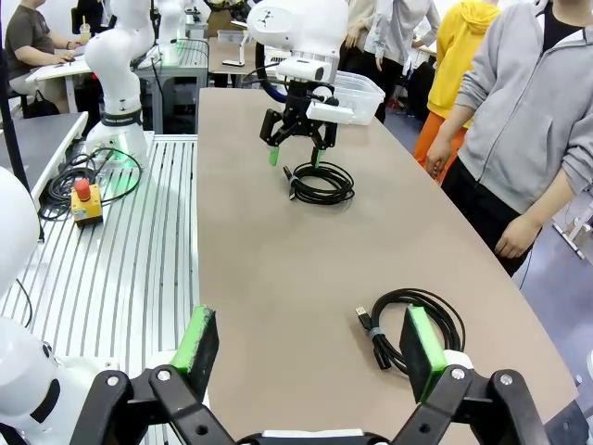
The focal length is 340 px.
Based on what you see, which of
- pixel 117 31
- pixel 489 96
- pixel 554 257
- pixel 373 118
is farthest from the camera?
pixel 554 257

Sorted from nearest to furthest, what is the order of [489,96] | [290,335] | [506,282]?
[290,335], [506,282], [489,96]

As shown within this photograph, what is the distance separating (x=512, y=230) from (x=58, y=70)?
2.269 metres

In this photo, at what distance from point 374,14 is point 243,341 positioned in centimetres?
198.0

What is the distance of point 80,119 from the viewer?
3.110 ft

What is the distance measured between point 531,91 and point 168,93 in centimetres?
225.2

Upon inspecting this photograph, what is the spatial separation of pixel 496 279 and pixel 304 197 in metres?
0.424

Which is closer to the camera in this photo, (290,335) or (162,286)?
(290,335)

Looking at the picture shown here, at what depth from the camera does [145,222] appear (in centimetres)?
74.4

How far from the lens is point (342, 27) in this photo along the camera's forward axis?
0.508m

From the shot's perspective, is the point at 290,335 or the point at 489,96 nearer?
the point at 290,335

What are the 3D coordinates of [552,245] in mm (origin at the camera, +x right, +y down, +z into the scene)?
(2283, 134, 2391)

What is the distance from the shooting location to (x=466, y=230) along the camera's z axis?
68.8 centimetres

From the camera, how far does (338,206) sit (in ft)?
2.184

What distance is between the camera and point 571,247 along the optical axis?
2.450 meters

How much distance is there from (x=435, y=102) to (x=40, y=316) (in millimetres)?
2047

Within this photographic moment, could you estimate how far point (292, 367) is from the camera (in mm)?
397

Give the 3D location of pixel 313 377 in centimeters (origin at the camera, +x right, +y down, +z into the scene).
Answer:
(2.0, 18.4, 39.1)

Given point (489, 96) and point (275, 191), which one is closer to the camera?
point (275, 191)

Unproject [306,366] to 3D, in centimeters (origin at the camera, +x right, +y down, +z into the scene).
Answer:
(1.1, 17.2, 40.1)

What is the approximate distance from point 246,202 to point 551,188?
71.4 centimetres

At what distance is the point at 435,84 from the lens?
68.89 inches

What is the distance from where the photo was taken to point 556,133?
60.3cm
